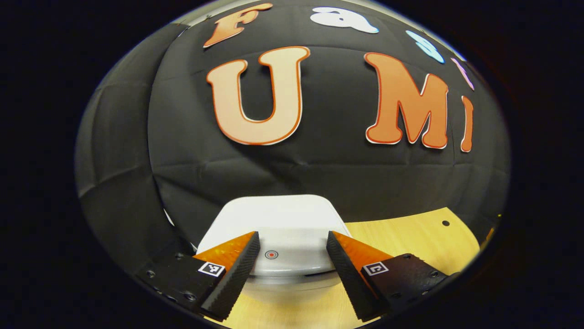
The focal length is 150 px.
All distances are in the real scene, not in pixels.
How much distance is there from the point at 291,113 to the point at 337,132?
13.5cm

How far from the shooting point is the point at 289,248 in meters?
0.15

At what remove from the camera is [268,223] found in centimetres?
20.8

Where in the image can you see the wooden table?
(410, 237)

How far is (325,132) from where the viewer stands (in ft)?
1.21

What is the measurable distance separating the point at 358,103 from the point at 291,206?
1.075 feet

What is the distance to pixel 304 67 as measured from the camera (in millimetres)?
291

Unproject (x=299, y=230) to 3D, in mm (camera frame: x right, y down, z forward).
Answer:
(11, 102, 189)

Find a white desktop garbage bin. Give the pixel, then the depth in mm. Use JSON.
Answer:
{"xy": [283, 228], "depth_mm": 196}

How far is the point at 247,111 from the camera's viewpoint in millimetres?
369

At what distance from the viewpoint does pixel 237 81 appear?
32.3 centimetres

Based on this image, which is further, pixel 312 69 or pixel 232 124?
pixel 232 124

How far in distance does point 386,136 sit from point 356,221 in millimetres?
382

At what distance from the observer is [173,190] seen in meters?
0.49

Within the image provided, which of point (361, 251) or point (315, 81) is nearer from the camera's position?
point (361, 251)

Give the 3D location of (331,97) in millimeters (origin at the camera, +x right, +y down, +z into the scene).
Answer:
(100, -202, 323)

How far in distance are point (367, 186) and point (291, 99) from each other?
37.3 centimetres

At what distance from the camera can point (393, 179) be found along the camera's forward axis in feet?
1.31

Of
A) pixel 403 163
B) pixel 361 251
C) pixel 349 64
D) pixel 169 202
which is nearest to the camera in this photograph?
pixel 361 251
